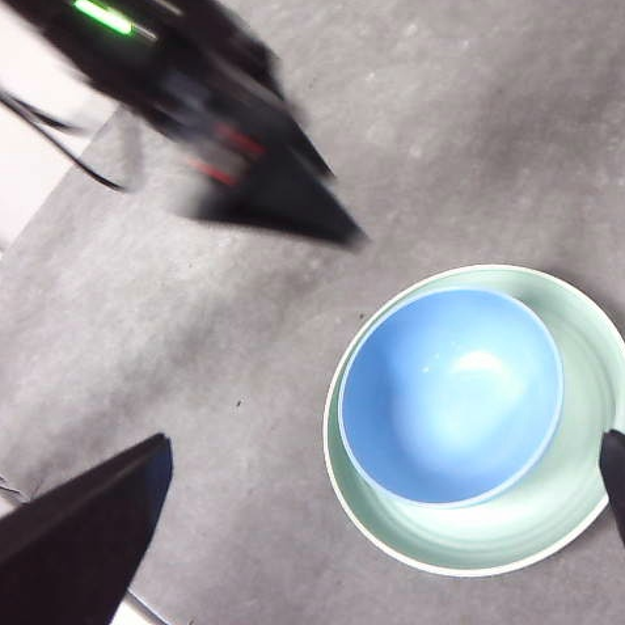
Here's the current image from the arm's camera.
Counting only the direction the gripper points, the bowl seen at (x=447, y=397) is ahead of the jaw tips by 24.1 centimetres.
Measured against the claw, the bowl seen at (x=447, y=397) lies right.
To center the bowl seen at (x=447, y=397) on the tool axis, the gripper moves 4.0 centimetres to the right and 12.5 centimetres down.
